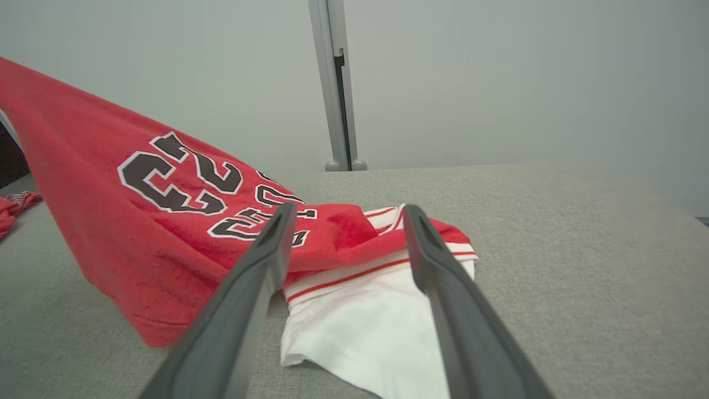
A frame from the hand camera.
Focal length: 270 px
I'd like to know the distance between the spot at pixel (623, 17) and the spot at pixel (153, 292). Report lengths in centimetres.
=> 81.6 centimetres.
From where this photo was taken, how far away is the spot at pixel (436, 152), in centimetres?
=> 66.7 centimetres.
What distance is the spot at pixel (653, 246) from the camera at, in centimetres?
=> 23.1 centimetres.
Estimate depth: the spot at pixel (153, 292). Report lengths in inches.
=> 6.7 inches.
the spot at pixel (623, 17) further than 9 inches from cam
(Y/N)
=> Y.
